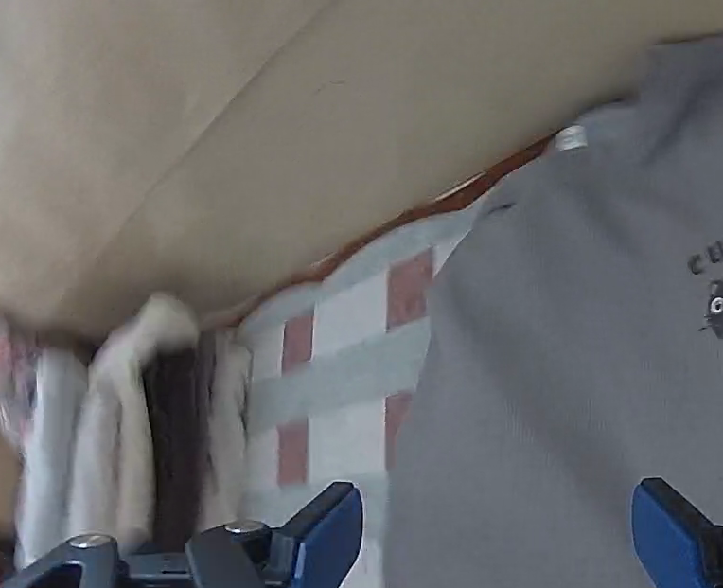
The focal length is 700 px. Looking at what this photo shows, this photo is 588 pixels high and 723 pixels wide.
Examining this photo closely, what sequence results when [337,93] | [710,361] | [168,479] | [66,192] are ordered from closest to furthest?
1. [710,361]
2. [337,93]
3. [66,192]
4. [168,479]

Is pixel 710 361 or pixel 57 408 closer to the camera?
pixel 710 361

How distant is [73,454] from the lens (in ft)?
2.565

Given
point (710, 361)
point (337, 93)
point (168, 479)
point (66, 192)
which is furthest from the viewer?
point (168, 479)

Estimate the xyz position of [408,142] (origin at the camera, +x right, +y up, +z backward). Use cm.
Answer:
(3.3, 11.2, -52.5)

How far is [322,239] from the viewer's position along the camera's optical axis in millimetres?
656

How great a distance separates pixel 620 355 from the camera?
41.5 centimetres

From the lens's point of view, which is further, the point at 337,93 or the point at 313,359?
the point at 313,359

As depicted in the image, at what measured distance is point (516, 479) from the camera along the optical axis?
454mm

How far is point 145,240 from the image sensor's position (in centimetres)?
68.9

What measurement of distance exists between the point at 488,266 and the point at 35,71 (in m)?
0.373

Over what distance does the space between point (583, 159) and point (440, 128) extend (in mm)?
105

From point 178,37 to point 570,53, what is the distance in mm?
253

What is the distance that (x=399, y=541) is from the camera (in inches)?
21.14

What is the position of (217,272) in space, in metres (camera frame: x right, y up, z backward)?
(-0.150, 0.023, -0.734)

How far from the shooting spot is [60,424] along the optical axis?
77.4 centimetres

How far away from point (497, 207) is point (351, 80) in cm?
15.3

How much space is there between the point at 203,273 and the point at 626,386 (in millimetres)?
469

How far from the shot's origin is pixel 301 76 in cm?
46.9

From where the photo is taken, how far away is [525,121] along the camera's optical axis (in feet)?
1.609

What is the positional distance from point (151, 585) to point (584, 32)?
41.1 centimetres

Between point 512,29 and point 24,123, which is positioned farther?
point 24,123

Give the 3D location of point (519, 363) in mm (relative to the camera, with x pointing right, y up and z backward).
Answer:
(106, -47, -477)
